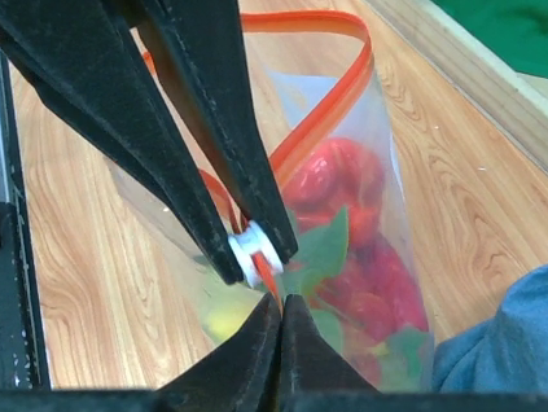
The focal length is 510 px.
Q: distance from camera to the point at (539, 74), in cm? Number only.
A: 53.4
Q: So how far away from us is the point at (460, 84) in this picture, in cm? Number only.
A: 53.0
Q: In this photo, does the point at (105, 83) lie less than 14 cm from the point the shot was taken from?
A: yes
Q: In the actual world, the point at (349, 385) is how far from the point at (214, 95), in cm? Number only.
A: 6.3
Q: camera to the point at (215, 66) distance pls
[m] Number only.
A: 0.105
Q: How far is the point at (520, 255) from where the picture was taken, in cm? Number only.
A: 41.7
